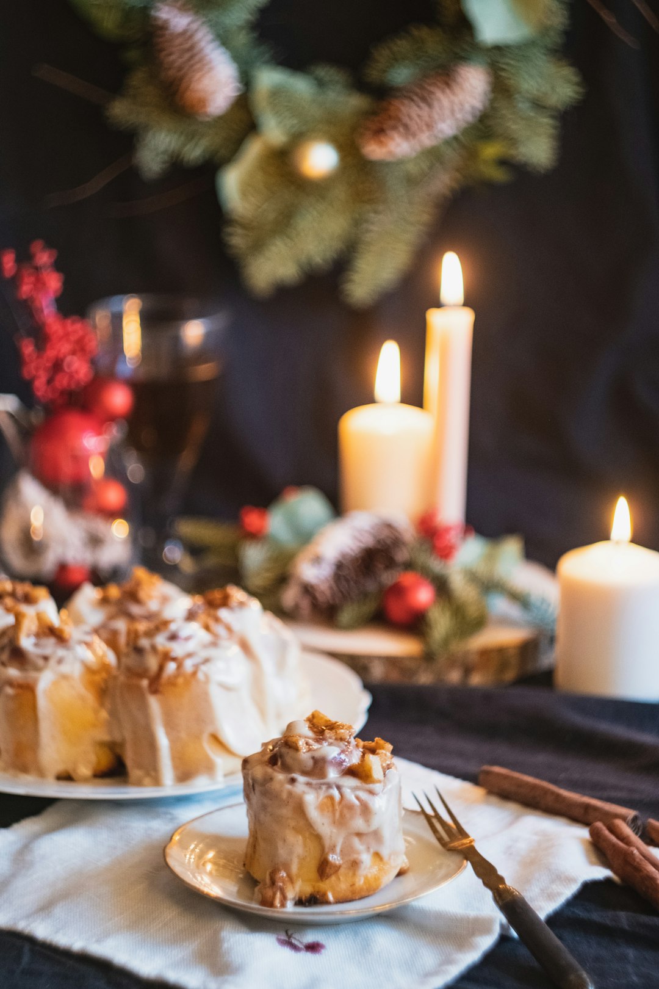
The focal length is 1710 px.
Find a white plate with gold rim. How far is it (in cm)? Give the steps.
Pixel: (236, 888)
Edge pixels: (165, 858), (456, 876)
Size in the image = sqrt((456 - 165)^2 + (876 - 858)^2) = 292 px
Actual size: about 12.9 cm
Distance from the camera = focal length * actual size / size in the image = 1710 * 12.9 / 292 = 75.5 cm
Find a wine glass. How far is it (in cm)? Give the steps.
Pixel: (162, 397)
Edge pixels: (160, 296), (166, 563)
Size in the image = sqrt((166 - 160)^2 + (563 - 296)^2) = 267 px
Actual size: about 18.3 cm
Distance from the camera = focal length * actual size / size in the image = 1710 * 18.3 / 267 = 117.2 cm
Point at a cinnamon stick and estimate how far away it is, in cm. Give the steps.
Pixel: (553, 797)
Edge pixels: (478, 775), (640, 825)
Size in the image = sqrt((640 - 478)^2 + (825 - 775)^2) = 170 px
Actual size: about 8.4 cm
Distance from the camera = focal length * actual size / size in the image = 1710 * 8.4 / 170 = 84.5 cm
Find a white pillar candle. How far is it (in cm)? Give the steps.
Pixel: (448, 392)
Edge pixels: (448, 522), (451, 251)
Size in the image = sqrt((451 - 448)^2 + (522 - 251)^2) = 271 px
Actual size: about 17.5 cm
Distance from the camera = focal length * actual size / size in the image = 1710 * 17.5 / 271 = 110.4 cm
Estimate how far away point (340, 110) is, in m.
1.169
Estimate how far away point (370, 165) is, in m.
1.180
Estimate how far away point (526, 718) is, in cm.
95.3
